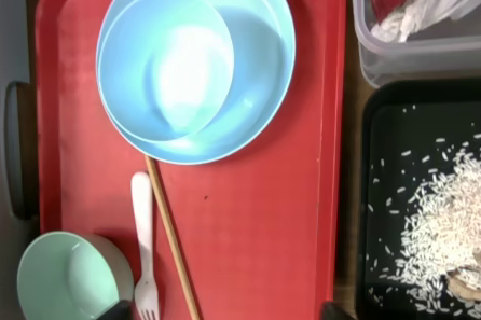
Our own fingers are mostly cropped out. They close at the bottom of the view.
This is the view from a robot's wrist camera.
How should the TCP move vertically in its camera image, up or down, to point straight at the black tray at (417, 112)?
up

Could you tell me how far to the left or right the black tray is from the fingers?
0.146 m to the right

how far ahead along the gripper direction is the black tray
0.197 m

